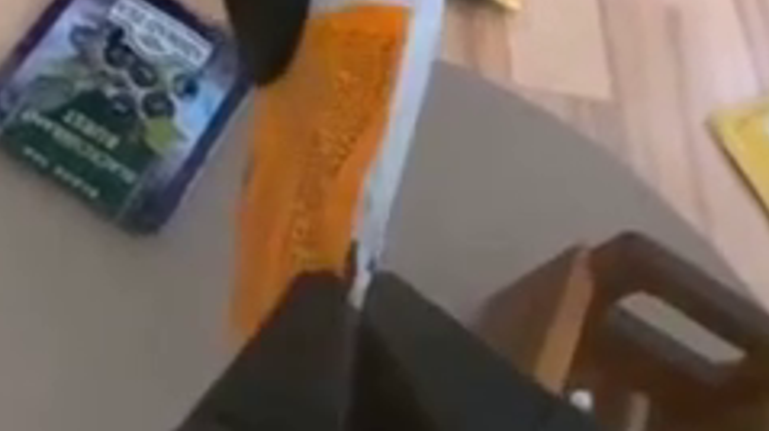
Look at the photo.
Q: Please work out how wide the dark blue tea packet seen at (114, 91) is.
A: Approx. 62 millimeters.
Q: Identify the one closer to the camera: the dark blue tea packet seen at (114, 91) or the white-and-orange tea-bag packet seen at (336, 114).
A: The white-and-orange tea-bag packet.
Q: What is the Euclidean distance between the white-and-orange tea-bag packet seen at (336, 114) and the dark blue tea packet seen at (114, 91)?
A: Approx. 171 millimeters.
